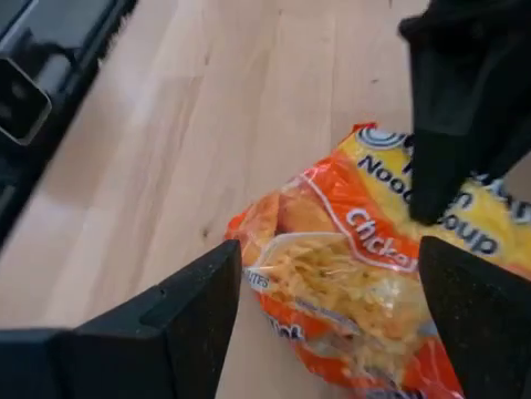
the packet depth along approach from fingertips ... 2.6 cm.
